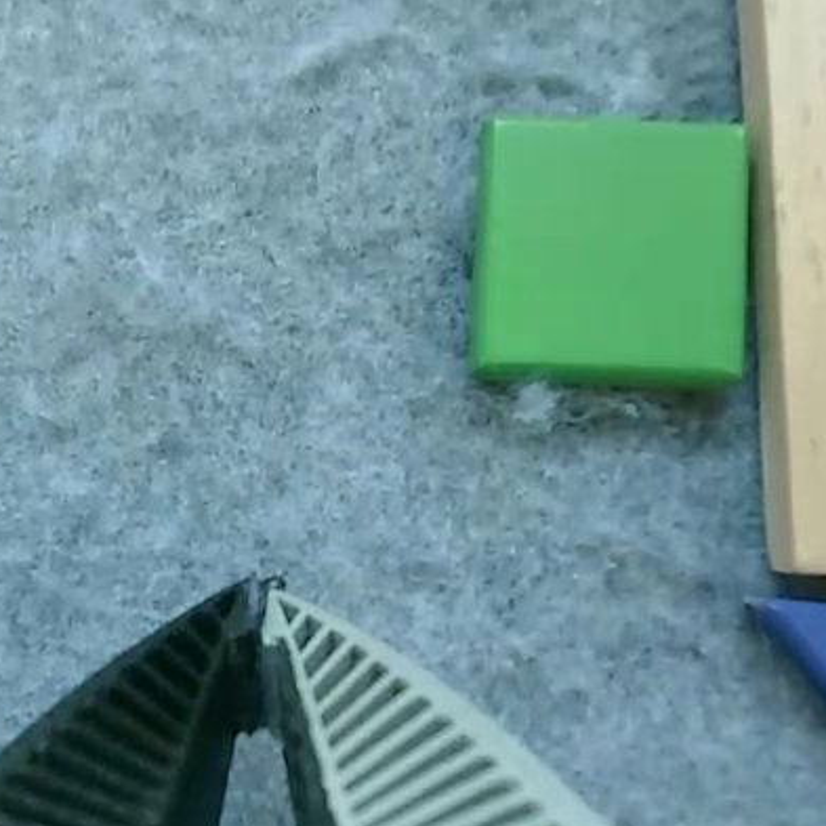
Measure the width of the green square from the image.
3 centimetres
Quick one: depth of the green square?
12 centimetres
